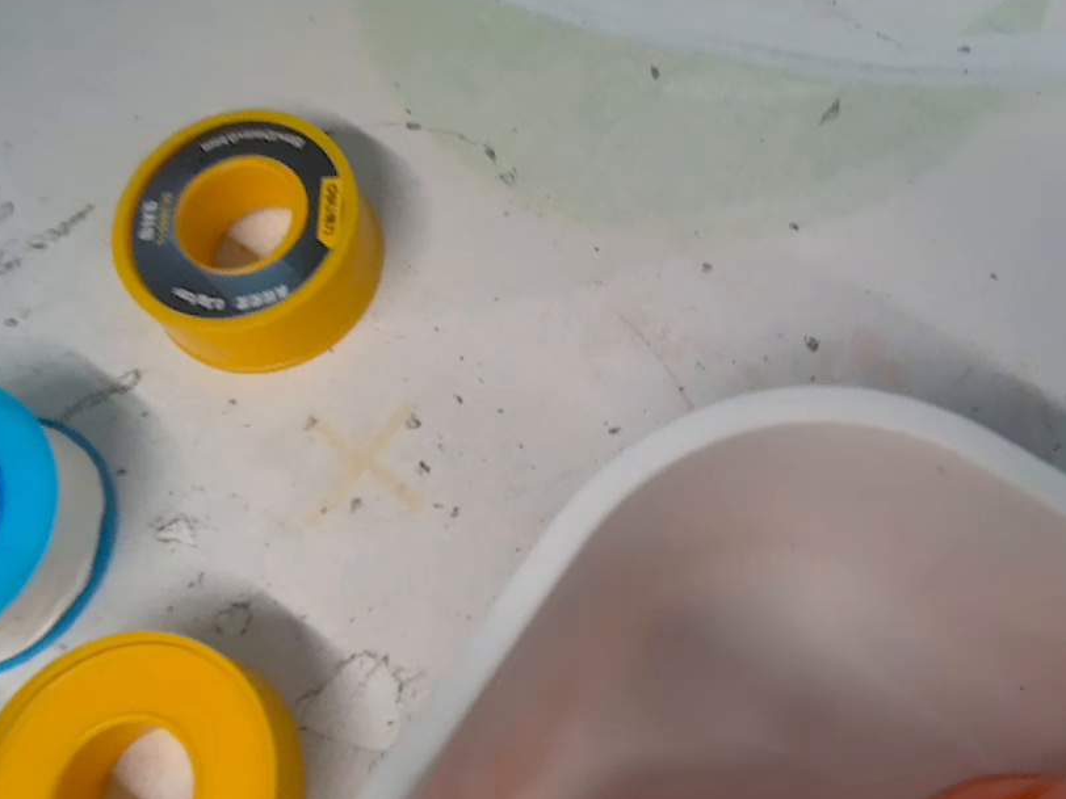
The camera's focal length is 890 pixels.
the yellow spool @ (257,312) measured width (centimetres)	5.2
